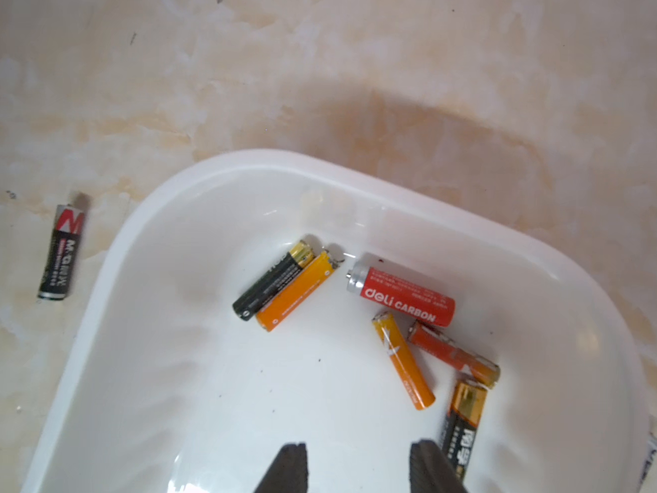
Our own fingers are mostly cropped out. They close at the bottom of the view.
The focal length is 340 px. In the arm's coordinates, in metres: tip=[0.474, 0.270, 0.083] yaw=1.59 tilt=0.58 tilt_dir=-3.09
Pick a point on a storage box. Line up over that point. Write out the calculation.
Storage box: pixel (162, 273)
Where the gripper would land: (358, 409)
Gap right in the image ≈ -0.067 m
Gap up in the image ≈ 0.053 m
Image right, in the arm's axes = (cos(yaw), sin(yaw)) = (cos(1.59), sin(1.59)) = (-0.019, 1.000)
Image up, in the arm's axes = (-sin(yaw), cos(yaw)) = (-1.000, -0.019)
Move = gap right × image right + gap up × image up = -0.067 × (-0.019, 1.000) + 0.053 × (-1.000, -0.019) = (-0.052, -0.068) m
Target = tip + move = (0.474, 0.270) + (-0.052, -0.068) = (0.422, 0.202) m
Length of the move = √((-0.052)² + (-0.068)²) = 0.086 m
Lined up already (within 0.02 m)? 0.086 ≥ 0.02, so no
